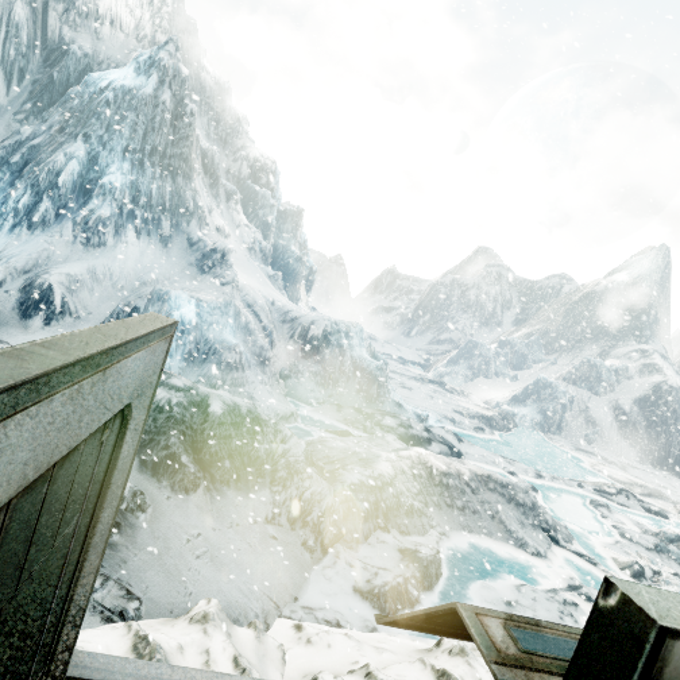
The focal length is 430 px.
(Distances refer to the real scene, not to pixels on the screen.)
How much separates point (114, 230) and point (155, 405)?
58.4 feet

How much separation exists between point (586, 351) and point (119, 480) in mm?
74715

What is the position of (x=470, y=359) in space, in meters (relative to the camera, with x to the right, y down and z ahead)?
(19.63, 2.90, 64.24)

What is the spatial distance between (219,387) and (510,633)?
18.5m

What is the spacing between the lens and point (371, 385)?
29615mm

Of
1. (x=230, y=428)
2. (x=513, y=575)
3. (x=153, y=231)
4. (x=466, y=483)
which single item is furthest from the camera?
(x=153, y=231)

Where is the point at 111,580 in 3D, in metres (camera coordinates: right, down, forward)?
(-3.89, 4.11, 7.55)

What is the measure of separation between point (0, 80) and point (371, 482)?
110ft

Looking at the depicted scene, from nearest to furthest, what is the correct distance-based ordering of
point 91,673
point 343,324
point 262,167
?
1. point 91,673
2. point 343,324
3. point 262,167

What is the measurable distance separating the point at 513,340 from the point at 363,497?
61.8 meters

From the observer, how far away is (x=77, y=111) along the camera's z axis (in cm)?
2618

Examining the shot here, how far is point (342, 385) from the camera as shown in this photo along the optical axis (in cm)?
2905

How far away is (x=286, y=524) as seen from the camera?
1138cm

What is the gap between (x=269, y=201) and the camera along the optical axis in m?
43.6

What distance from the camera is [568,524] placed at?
20749 mm

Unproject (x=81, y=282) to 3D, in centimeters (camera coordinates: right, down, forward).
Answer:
(-1295, -290, 2206)

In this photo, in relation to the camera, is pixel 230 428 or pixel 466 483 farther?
pixel 466 483

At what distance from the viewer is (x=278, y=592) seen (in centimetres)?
938

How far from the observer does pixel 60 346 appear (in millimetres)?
1244

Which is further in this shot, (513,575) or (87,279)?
(87,279)

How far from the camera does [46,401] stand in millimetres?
1066

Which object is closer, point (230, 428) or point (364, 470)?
point (230, 428)

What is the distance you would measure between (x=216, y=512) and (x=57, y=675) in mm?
8852
